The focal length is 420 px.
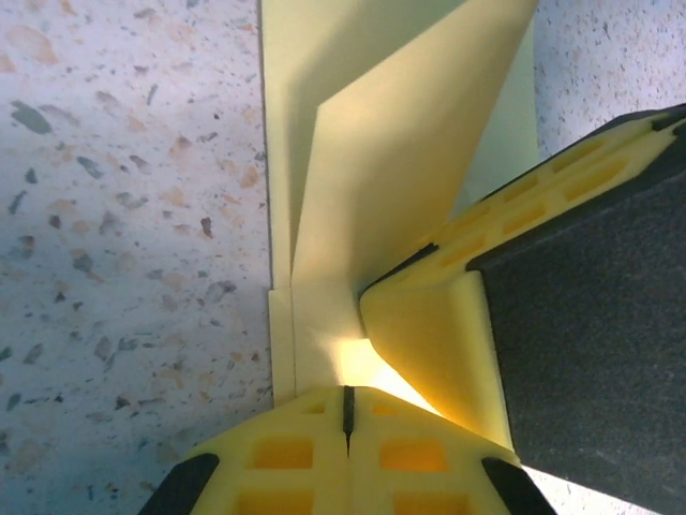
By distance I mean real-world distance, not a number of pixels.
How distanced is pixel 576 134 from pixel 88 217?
0.16 metres

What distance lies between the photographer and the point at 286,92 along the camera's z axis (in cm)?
8.3

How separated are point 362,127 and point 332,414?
0.06 metres

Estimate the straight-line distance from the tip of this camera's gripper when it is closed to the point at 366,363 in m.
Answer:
0.01

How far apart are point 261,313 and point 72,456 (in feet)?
0.12

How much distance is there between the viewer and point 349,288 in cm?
9.5

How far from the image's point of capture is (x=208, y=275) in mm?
76

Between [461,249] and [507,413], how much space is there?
0.093ft

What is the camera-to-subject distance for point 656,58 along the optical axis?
191mm

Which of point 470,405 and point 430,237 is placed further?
point 430,237

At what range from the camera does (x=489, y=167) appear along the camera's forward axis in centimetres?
12.3

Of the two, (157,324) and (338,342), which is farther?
(338,342)

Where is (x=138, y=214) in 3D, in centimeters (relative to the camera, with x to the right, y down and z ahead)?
(-3.4, -0.7, 6.9)

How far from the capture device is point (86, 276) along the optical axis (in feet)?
0.21

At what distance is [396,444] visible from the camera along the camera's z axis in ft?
0.23

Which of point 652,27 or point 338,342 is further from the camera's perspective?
point 652,27

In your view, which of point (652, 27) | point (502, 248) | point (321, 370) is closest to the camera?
point (502, 248)

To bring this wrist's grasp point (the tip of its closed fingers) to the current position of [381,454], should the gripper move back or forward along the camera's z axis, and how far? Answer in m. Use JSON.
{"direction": "back", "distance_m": 0.025}

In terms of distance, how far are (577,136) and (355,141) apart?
107 millimetres

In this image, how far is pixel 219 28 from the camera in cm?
7.4

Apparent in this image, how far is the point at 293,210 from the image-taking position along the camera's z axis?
0.09 meters

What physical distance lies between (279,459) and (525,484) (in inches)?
1.56

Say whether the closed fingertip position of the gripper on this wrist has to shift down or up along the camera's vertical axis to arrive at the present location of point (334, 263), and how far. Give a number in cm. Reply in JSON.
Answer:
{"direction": "up", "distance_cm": 3.3}

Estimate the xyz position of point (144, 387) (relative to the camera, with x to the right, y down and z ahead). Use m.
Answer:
(-0.034, 0.022, 0.071)

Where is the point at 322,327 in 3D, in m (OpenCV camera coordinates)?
(-0.005, 0.015, 0.092)

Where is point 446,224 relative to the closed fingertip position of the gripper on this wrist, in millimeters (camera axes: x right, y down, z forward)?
(24, -42, 9)

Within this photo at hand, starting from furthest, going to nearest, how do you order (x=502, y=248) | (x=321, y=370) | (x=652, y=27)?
1. (x=652, y=27)
2. (x=321, y=370)
3. (x=502, y=248)
